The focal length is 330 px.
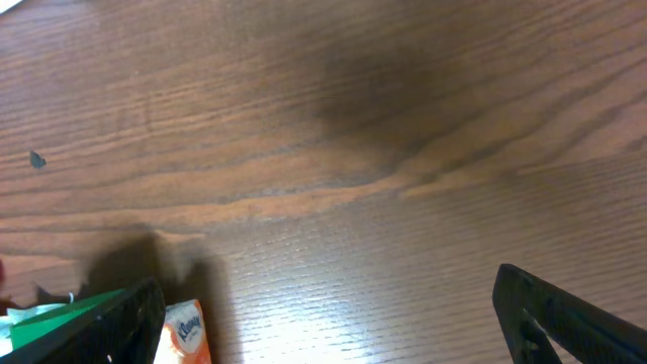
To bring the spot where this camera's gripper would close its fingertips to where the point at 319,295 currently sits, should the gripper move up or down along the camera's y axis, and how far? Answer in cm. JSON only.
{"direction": "down", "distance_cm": 4.3}

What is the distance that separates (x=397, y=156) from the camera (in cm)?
22.1

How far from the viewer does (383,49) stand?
0.744ft

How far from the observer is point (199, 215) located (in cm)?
23.4

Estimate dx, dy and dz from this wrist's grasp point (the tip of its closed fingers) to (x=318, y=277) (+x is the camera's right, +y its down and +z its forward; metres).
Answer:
(-0.001, 0.031, 0.128)

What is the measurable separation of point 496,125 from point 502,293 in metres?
0.156

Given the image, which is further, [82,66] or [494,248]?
[82,66]

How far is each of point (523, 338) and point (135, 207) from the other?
24.6 centimetres

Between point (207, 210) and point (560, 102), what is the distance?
0.249m

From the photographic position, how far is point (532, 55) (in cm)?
21.5

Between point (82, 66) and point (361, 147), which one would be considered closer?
point (361, 147)

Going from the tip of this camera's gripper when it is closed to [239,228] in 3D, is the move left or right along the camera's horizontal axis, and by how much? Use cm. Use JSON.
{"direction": "left", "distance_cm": 5.7}

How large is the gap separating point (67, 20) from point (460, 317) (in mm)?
364

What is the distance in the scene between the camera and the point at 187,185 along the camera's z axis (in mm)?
237

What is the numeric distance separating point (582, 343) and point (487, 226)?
15.9cm

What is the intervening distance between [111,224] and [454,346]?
25.4cm

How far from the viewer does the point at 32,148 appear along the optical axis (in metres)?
0.252

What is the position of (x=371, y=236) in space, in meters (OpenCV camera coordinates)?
(0.034, 0.037, 0.220)

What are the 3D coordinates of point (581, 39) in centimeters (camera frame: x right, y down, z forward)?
(17.1, -9.2, 21.3)

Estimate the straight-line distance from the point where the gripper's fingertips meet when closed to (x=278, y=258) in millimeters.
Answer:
136

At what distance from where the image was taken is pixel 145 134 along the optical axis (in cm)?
24.3

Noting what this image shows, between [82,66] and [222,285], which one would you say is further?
[82,66]

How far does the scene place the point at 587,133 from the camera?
209 mm

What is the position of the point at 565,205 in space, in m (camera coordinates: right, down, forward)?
(0.157, 0.016, 0.208)

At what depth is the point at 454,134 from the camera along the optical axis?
21.8 centimetres
